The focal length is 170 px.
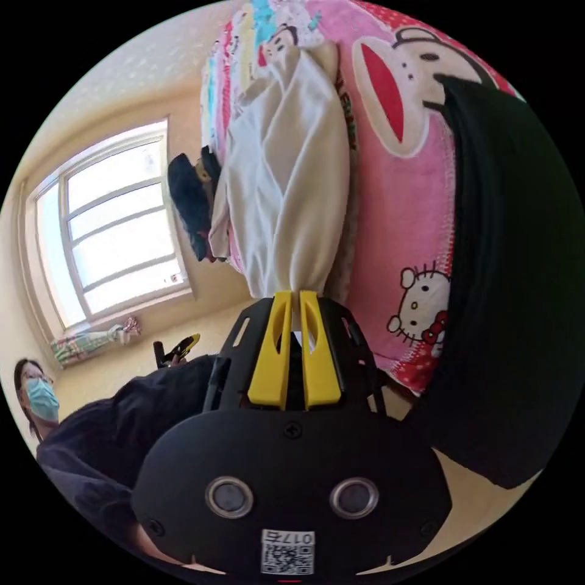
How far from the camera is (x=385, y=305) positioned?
0.528 ft

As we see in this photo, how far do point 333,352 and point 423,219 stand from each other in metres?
0.13

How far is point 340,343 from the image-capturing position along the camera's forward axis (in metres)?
0.08

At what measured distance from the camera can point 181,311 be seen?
1.46 meters

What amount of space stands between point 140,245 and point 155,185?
554mm

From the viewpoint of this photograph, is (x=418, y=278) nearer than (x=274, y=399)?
No

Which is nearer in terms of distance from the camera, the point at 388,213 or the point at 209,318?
the point at 388,213

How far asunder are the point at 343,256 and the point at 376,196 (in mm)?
78

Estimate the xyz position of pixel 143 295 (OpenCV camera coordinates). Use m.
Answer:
(-1.374, -0.032, 1.262)

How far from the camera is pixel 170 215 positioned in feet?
3.74

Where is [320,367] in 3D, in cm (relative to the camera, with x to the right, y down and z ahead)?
(1.3, 3.0, 7.0)

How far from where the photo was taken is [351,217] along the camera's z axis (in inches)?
6.48

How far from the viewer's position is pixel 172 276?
1.39 metres

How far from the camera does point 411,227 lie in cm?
11.8

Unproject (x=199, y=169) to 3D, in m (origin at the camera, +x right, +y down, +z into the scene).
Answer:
(-0.397, -0.564, 0.563)

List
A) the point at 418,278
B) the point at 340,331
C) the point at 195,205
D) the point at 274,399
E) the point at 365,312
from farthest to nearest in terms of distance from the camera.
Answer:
the point at 195,205 > the point at 365,312 > the point at 418,278 > the point at 340,331 > the point at 274,399

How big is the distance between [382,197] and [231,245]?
1.935 feet

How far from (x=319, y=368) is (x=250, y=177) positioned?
0.38 meters

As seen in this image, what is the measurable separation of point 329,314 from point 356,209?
128mm

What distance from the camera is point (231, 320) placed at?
5.139 ft

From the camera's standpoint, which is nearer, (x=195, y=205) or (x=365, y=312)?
(x=365, y=312)

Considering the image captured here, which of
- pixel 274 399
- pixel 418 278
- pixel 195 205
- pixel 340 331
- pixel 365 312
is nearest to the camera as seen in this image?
pixel 274 399

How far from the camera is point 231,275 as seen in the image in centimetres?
160.1
